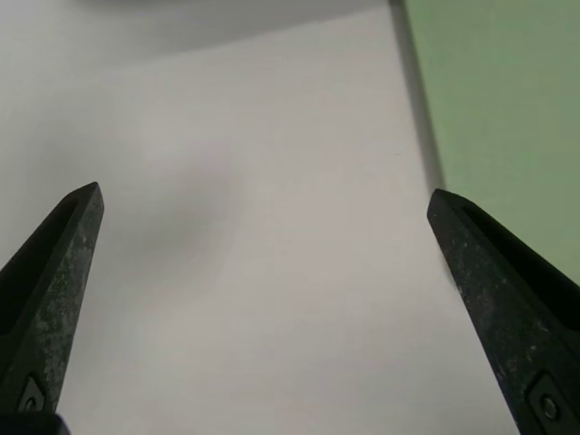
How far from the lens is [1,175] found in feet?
1.09

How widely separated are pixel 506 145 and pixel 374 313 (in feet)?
0.47

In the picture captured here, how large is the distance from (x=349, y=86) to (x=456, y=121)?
77 millimetres

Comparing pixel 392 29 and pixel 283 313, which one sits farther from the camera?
pixel 392 29

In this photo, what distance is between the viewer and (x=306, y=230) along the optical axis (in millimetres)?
315

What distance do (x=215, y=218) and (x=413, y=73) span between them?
0.576 feet

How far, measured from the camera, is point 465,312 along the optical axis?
30.3 cm

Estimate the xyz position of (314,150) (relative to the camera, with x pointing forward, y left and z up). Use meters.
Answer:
(0.323, -0.016, 0.048)

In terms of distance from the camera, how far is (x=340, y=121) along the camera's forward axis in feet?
1.07

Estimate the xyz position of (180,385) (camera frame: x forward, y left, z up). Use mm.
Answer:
(303, 77, -118)

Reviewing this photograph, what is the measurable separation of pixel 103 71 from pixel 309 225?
20.8 cm

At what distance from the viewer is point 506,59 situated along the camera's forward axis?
1.061ft

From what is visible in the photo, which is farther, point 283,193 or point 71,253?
point 283,193

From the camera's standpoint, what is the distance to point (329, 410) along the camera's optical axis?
29.7 centimetres

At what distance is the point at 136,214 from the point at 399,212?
18.9cm

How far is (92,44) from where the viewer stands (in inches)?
13.62

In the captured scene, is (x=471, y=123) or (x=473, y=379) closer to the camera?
(x=473, y=379)

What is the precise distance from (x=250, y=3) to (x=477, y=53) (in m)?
0.17

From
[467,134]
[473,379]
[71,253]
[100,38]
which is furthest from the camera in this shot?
[100,38]

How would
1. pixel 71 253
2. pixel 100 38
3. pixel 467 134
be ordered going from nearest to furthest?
1. pixel 71 253
2. pixel 467 134
3. pixel 100 38

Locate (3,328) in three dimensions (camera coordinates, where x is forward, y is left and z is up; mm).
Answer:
(70, 49, -19)

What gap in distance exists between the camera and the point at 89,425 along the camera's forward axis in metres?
0.30

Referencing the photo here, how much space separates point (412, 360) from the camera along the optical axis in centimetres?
29.9
